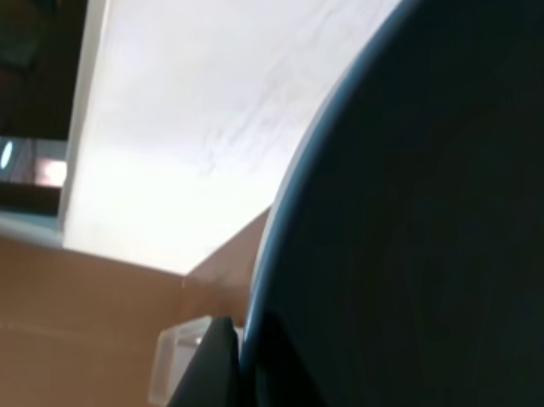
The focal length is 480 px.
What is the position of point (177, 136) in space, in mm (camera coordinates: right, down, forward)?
(-143, -100, 710)

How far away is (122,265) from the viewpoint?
133.0 cm

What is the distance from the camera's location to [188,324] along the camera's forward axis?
32.41 inches

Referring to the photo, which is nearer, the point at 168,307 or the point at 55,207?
the point at 55,207

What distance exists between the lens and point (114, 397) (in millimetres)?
1205

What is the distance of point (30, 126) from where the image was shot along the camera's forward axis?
4.450 feet

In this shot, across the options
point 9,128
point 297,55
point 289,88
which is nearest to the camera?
point 297,55

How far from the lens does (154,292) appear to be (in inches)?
52.74

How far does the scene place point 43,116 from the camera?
138.5 cm

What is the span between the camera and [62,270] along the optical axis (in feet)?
4.128

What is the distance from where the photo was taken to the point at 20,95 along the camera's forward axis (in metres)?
1.378

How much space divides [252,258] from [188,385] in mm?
856

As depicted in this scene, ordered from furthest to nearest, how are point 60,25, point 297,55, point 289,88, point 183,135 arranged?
point 60,25
point 183,135
point 289,88
point 297,55

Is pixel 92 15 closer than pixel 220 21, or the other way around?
pixel 220 21

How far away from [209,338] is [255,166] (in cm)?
69.2

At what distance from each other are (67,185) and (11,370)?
52.5 cm

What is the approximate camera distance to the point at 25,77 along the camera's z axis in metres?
1.404

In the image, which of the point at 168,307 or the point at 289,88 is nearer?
the point at 289,88

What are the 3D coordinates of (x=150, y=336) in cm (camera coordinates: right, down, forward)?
(-33.0, 35.8, 129.3)

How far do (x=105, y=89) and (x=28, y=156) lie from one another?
0.671m

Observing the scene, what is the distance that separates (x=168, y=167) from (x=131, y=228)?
35.4 centimetres

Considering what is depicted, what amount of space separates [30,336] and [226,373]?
1289mm

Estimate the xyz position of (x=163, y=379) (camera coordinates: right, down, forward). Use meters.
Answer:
(-0.213, 0.344, 0.944)
